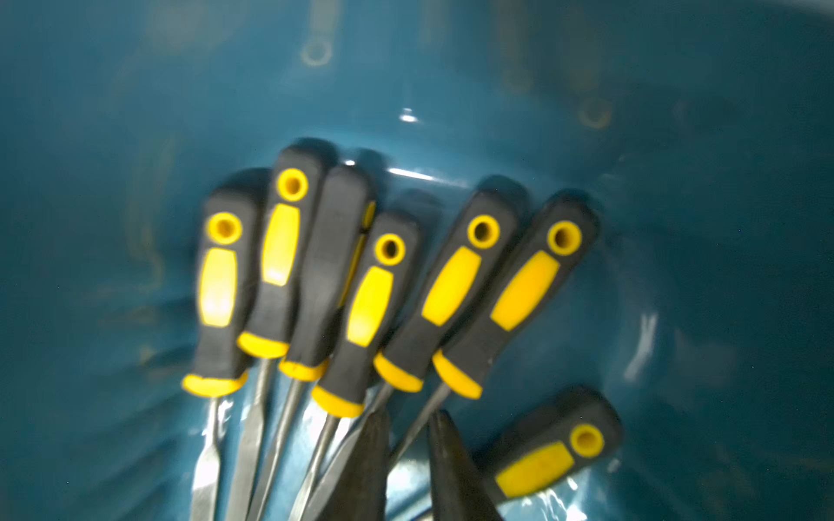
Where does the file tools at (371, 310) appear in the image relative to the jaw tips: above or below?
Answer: Above.
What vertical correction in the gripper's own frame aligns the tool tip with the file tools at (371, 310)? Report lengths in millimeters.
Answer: Up: 38 millimeters.
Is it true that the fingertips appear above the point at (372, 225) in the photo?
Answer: No.
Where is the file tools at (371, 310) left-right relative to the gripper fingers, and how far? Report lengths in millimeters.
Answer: Left: 12 millimeters.
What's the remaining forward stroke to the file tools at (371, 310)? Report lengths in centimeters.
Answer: 0.7 centimeters.
